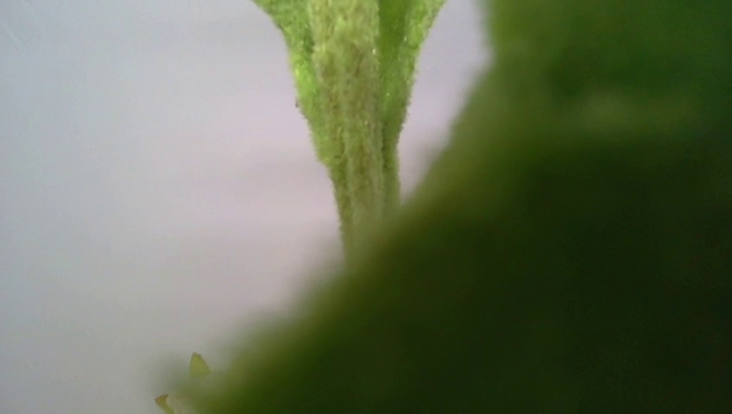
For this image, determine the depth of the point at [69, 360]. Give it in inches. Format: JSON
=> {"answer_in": 18.1}
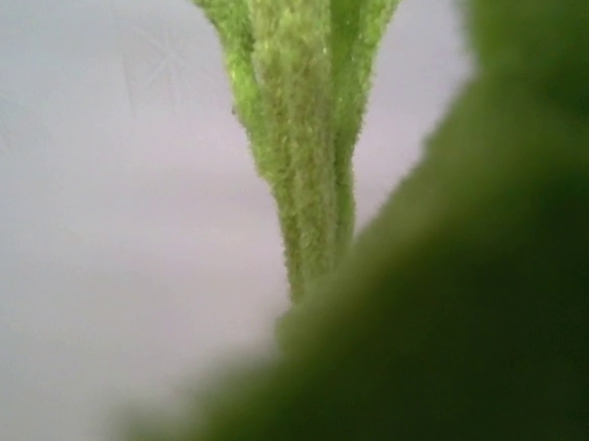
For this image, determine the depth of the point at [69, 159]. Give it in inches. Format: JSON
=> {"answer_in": 15.6}
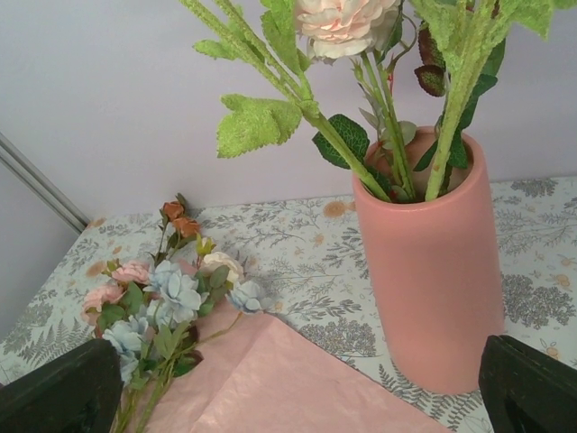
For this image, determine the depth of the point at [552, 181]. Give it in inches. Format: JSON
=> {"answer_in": 21.5}
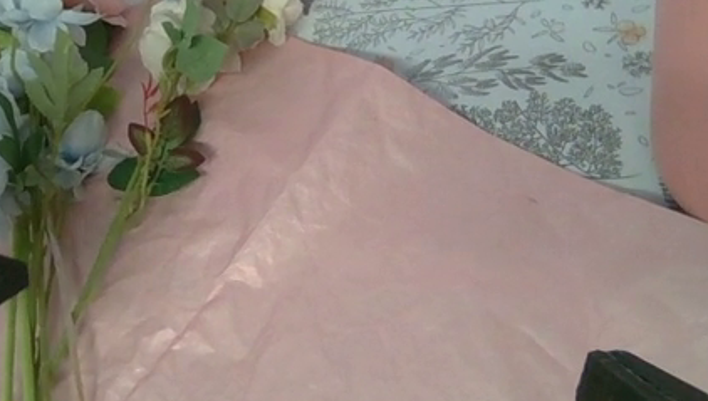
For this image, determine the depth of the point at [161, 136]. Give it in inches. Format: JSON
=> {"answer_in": 18.5}
